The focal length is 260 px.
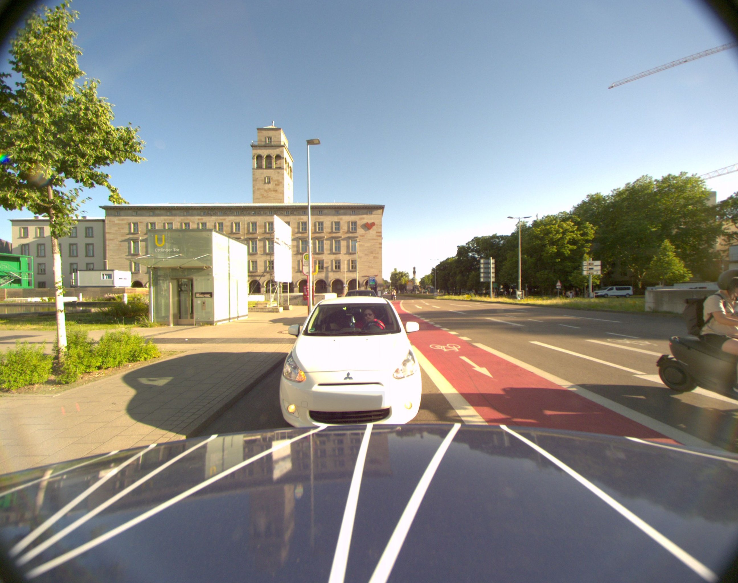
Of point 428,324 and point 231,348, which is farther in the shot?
point 428,324

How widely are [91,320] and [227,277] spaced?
6984mm

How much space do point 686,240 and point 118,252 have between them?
113916 mm

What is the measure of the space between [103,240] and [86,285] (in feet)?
69.7

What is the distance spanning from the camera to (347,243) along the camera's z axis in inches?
2202

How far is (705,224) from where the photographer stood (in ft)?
164

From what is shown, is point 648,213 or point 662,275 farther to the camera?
point 648,213

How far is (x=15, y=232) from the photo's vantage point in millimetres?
57899

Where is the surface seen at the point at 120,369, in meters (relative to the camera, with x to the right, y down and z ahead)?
(-4.88, 1.46, 5.06)

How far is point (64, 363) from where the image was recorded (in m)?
5.19

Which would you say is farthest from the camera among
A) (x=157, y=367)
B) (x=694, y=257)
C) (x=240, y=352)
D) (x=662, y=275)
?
(x=694, y=257)

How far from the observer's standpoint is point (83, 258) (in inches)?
2296

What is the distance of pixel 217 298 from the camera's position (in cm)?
1176

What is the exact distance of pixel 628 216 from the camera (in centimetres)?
5449

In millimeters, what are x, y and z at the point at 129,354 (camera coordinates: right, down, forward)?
(-5281, 1311, 5670)

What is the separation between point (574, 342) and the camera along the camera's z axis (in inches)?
295

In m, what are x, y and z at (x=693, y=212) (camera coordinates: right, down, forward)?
(64.62, -16.28, 51.80)

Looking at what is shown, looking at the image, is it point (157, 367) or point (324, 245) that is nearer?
point (157, 367)

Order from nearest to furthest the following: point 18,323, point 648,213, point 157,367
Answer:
1. point 157,367
2. point 18,323
3. point 648,213

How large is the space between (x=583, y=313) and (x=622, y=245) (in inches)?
2469

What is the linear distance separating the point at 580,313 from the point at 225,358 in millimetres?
17780

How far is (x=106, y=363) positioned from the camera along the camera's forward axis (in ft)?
15.9

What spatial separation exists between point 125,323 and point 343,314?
48.0ft
